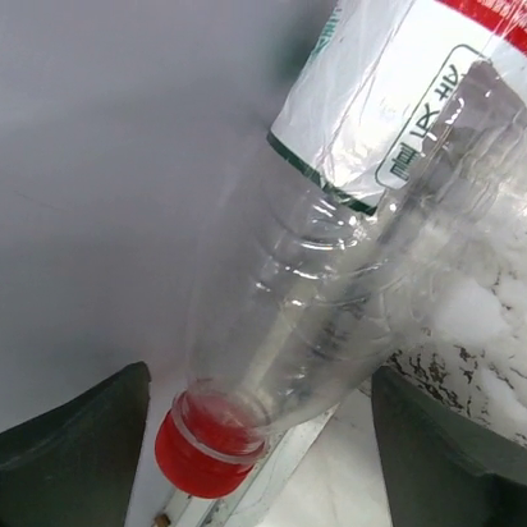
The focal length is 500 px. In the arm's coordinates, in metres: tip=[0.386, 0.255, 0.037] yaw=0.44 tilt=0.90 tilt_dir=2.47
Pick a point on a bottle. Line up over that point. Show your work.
Bottle: pixel (416, 99)
Where the gripper would land: (260, 376)
Offset right in the picture ≈ 0.052 m
Offset up in the picture ≈ 0.064 m
Picture right, in the arm's axes = (cos(yaw), sin(yaw)) = (cos(0.44), sin(0.44)) = (0.905, 0.426)
Picture up, in the arm's axes = (-sin(yaw), cos(yaw)) = (-0.426, 0.905)
Move = offset right · picture right + offset up · picture up = 0.052 · (0.905, 0.426) + 0.064 · (-0.426, 0.905) = (0.020, 0.080) m
Goal = tip + move = (0.386, 0.255) + (0.020, 0.080) = (0.406, 0.335) m
Length of the move = √(0.020² + 0.080²) = 0.082 m
Lined up to begin with (within 0.02 m)? 0.082 ≥ 0.02, so no
